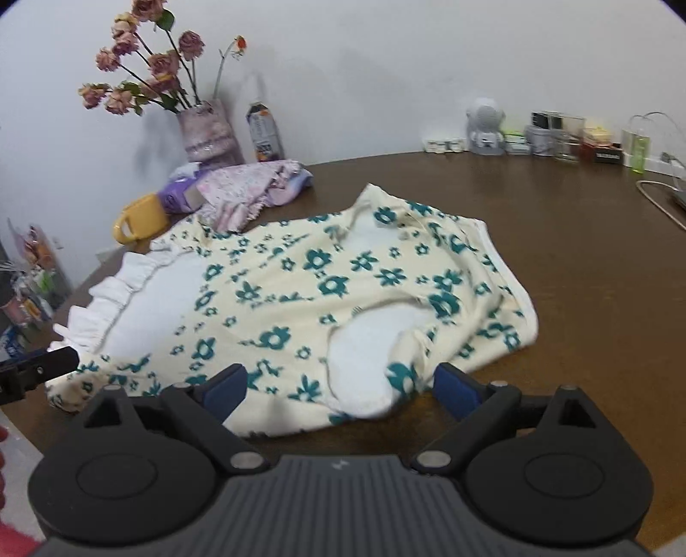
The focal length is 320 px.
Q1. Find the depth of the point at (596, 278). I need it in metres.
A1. 0.248

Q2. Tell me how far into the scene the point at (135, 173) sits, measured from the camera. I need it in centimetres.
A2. 90.9

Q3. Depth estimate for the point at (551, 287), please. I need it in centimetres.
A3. 25.4

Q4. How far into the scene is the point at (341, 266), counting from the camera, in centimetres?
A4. 33.5

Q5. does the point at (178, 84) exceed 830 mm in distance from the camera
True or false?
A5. false

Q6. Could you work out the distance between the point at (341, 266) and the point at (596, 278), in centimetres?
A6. 27.3

